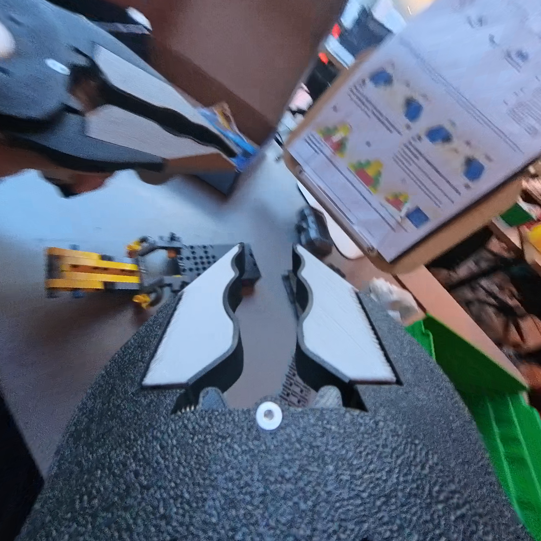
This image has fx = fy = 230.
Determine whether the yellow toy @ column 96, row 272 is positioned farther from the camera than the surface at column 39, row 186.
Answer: no
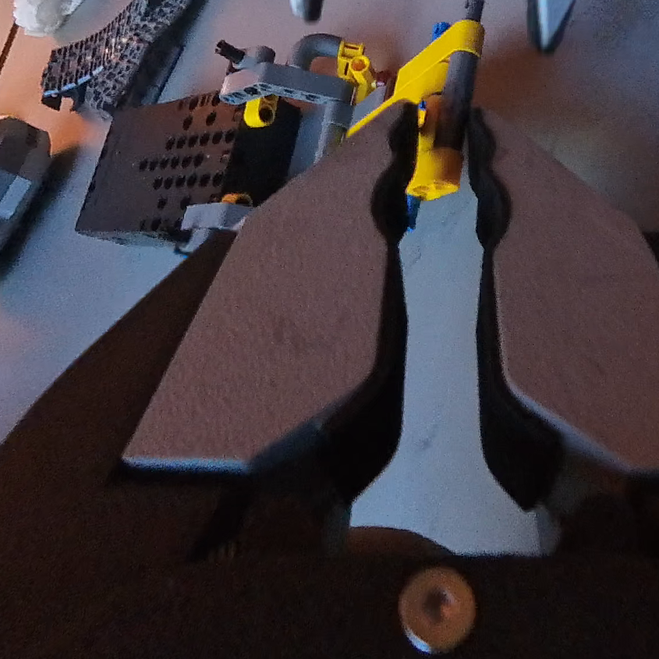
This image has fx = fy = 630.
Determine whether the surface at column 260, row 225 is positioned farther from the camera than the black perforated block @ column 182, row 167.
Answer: no
